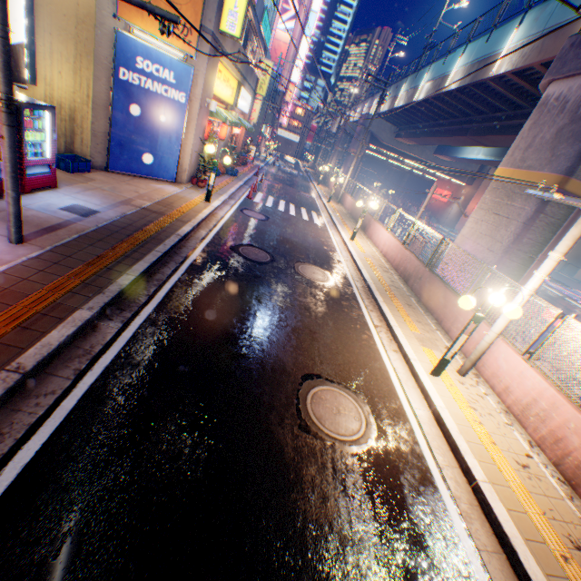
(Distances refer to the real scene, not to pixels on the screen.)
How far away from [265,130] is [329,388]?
149 feet

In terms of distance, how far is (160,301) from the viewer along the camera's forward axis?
5.74 metres

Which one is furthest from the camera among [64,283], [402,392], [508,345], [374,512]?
[508,345]

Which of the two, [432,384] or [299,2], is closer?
[432,384]

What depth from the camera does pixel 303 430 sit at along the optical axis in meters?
4.28

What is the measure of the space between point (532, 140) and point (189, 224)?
38.6 ft

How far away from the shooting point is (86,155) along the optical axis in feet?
34.5

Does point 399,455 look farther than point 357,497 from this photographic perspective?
Yes

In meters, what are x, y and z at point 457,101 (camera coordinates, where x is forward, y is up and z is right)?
(20.03, 13.05, 11.49)

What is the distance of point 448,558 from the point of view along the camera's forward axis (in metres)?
3.43

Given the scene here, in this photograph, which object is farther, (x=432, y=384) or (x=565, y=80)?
(x=565, y=80)

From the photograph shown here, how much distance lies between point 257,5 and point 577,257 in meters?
61.3

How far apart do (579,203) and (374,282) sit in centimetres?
591

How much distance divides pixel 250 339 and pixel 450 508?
13.1 ft

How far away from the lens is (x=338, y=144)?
162 ft

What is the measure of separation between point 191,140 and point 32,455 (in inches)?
502

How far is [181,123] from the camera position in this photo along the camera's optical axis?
11734mm

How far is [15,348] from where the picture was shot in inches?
143

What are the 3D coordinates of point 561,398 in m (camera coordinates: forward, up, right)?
(5.32, -1.99, 4.96)

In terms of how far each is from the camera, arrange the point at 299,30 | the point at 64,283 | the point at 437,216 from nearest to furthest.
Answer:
the point at 64,283 < the point at 437,216 < the point at 299,30

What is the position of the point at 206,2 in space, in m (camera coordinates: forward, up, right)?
(10.38, 10.30, -3.00)

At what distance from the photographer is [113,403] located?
366 centimetres

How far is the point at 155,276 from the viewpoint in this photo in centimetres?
643
